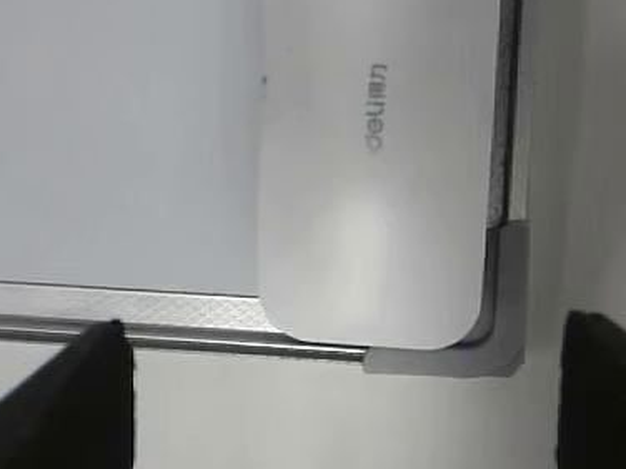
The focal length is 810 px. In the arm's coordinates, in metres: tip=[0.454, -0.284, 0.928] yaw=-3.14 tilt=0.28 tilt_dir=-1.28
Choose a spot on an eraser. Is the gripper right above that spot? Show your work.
Eraser: at (380, 98)
Where the gripper would land: (366, 236)
Offset right in the image ≈ 0.003 m
Offset up in the image ≈ 0.037 m
Image right, in the arm's axes = (cos(yaw), sin(yaw)) = (cos(-3.14), sin(-3.14)) = (-1.000, -0.002)
Image up, in the arm's axes = (-sin(yaw), cos(yaw)) = (0.002, -1.000)
Move = offset right × image right + offset up × image up = 0.003 × (-1.000, -0.002) + 0.037 × (0.002, -1.000) = (-0.003, -0.037) m
Target = tip + move = (0.454, -0.284) + (-0.003, -0.037) = (0.451, -0.321) m
Distance to move = √((-0.003)² + (-0.037)²) = 0.037 m
Lined up (within 0.02 m)? 0.037 ≥ 0.02, so no
